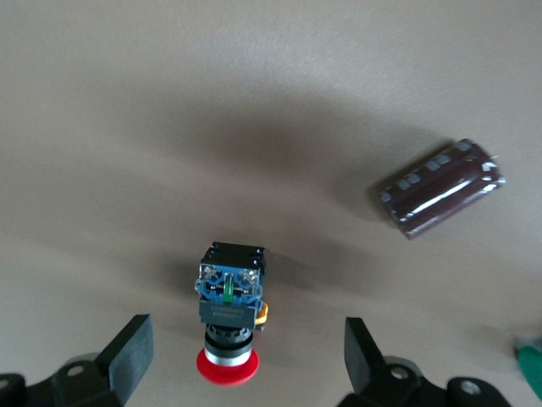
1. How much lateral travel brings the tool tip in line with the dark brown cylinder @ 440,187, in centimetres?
Right by 9.2 cm.
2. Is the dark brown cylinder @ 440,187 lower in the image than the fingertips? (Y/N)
N.
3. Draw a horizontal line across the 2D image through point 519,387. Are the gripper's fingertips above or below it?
Above.
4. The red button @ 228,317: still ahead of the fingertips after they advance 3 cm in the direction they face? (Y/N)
N.
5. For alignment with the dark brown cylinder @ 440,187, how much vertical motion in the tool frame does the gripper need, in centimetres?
Up by 6.8 cm.
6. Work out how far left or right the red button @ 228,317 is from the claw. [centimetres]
Left by 1.4 cm.
